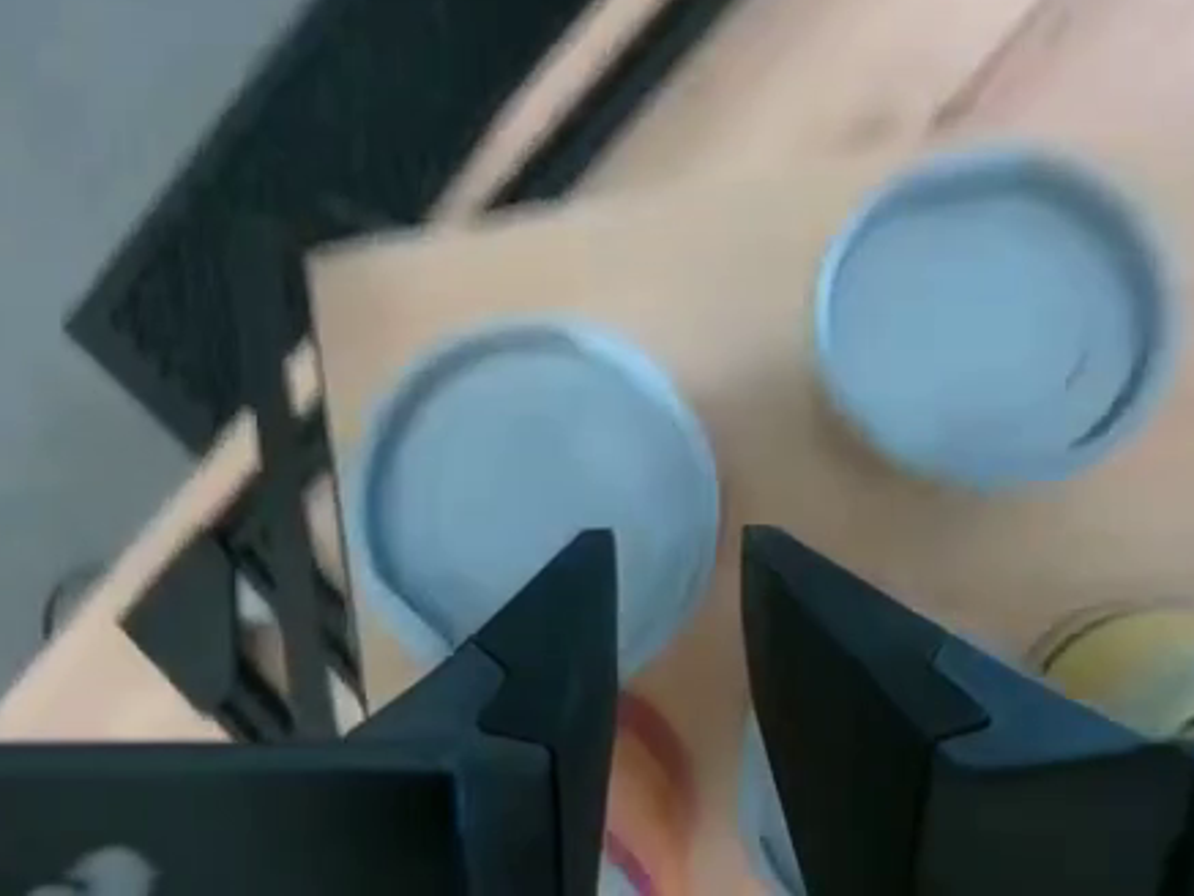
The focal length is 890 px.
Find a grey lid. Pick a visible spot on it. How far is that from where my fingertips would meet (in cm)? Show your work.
Where the fingertips would meet: at (675, 568), depth ~ 11.0 cm
Grey lid: at (995, 293), depth ~ 16.5 cm
Ahead = object depth - fingertip depth = 16.5 - 11.0 = 5.5 cm
Right of the fingertips ~ 6.5 cm
Down from the fingertips ~ -4.1 cm
Distance = sqrt(ahead**2 + right**2 + down**2) = sqrt(5.5**2 + 6.5**2 + (-4.1)**2) = 9.5 cm
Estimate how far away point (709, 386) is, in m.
0.23
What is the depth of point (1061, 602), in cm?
21.4
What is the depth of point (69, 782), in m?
0.04
